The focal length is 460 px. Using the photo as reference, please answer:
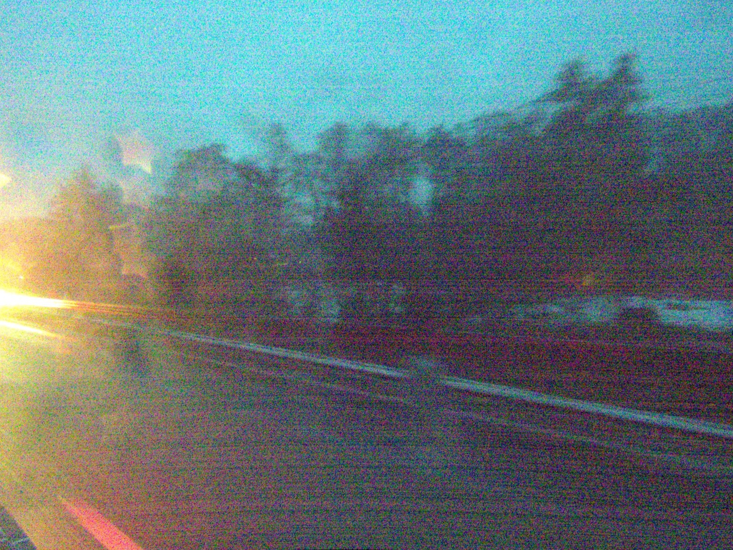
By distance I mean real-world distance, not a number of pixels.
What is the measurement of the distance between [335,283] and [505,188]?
68.4ft

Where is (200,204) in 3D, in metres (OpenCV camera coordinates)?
(-19.01, -7.88, 51.43)

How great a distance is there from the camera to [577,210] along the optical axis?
132ft

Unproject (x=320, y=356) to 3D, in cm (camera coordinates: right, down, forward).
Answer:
(-356, 607, 3492)

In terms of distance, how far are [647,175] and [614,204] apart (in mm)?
7777

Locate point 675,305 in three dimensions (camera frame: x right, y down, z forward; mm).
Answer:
(45579, 4446, 69661)

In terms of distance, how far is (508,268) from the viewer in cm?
4262

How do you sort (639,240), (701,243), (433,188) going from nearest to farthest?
(639,240), (433,188), (701,243)

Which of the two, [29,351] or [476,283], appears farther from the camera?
[476,283]

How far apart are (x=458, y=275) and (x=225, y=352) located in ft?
116

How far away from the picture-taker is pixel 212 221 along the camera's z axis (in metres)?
52.0

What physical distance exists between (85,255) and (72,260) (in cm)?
1239

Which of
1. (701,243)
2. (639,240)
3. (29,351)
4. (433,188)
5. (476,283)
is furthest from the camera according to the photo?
(701,243)

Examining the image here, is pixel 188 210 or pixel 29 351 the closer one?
pixel 29 351

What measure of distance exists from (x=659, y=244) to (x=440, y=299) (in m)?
27.4

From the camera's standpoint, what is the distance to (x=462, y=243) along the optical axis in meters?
63.4

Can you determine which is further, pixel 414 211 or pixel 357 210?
pixel 414 211

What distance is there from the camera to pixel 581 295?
1573 inches

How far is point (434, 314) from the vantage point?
5851 cm

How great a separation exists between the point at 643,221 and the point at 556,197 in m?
6.54

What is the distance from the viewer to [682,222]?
36670 mm

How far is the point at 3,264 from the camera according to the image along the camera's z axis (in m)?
28.2

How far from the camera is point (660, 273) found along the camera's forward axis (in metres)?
36.3
